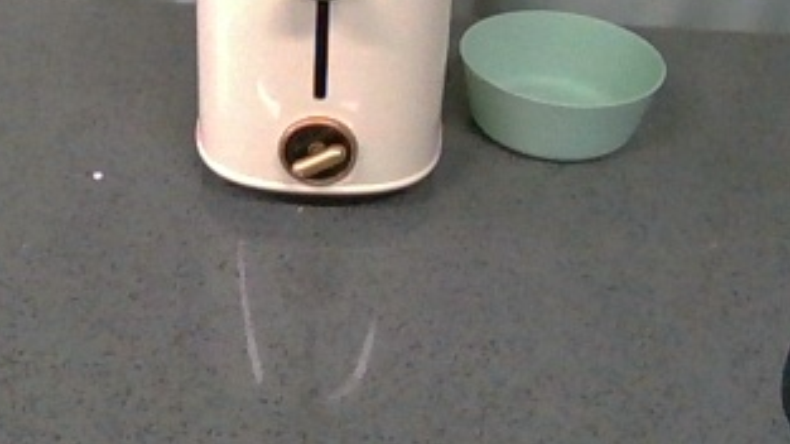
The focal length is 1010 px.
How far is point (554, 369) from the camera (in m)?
0.441
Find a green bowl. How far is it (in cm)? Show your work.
Location: (559, 81)
Edge pixels: (468, 85), (660, 85)
Span in pixels = 660 − 468 = 192 px
Physical span ≈ 11.3 cm
Distance from the camera = focal length × physical span / span in pixels = 1010 × 11.3 / 192 = 59.4 cm
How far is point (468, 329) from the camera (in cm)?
46.3
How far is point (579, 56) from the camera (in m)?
0.650
